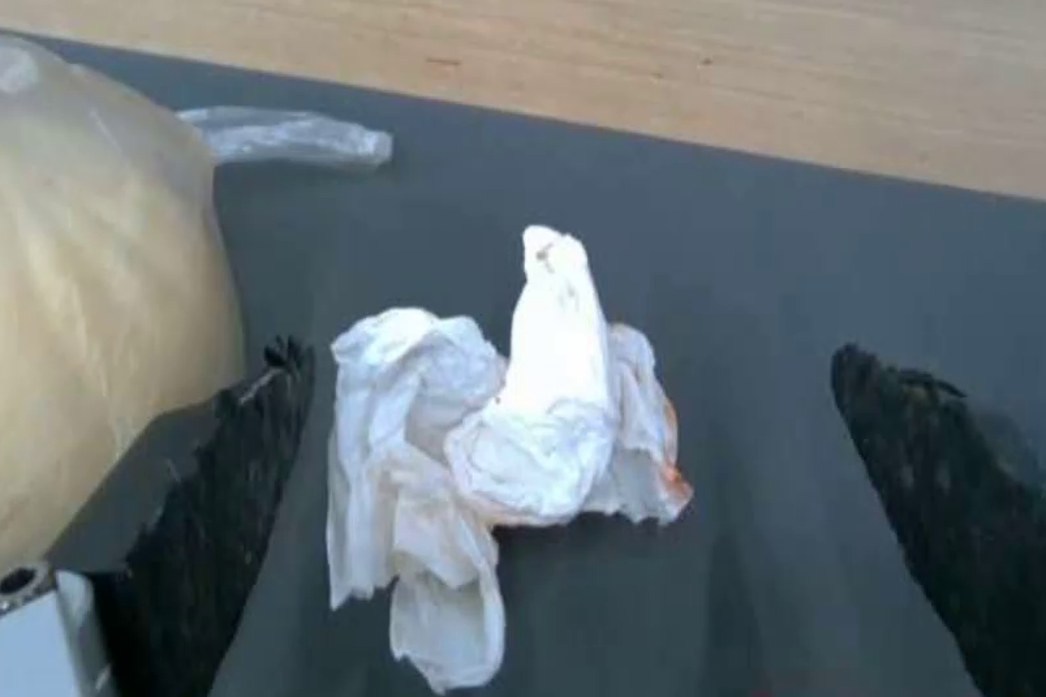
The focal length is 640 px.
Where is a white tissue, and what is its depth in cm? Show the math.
Pixel: (453, 442)
Endpoints: (329, 566), (649, 346)
Size in the image = sqrt((649 - 329)^2 + (566 - 346)^2) = 388 px
Real size: about 6.9 cm
Distance from the camera = focal length * real size / size in the image = 640 * 6.9 / 388 = 11.4 cm
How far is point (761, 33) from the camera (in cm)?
27.4
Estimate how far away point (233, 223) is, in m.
0.163
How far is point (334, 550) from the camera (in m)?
0.105
